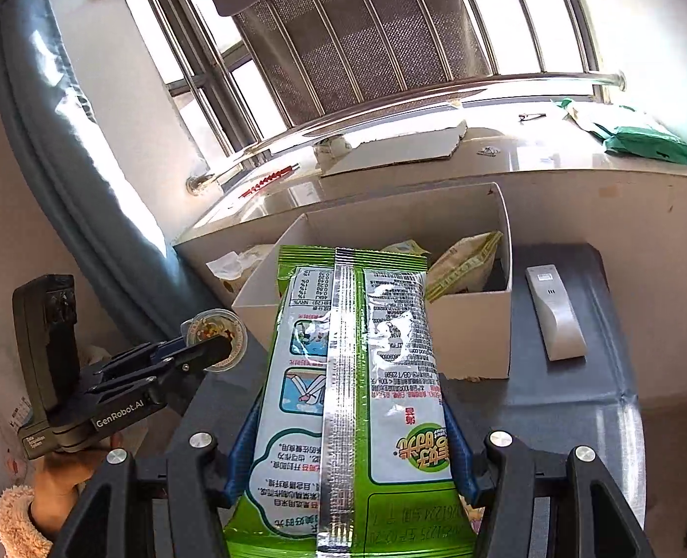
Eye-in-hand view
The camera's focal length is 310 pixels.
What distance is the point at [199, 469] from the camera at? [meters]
0.058 m.
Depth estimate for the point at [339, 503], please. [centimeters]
6.6 cm.
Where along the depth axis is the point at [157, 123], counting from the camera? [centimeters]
68.4 cm.
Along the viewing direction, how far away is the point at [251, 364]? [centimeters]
42.3 cm.
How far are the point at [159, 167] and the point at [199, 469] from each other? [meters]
0.883 m.
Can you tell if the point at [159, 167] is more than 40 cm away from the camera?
Yes.
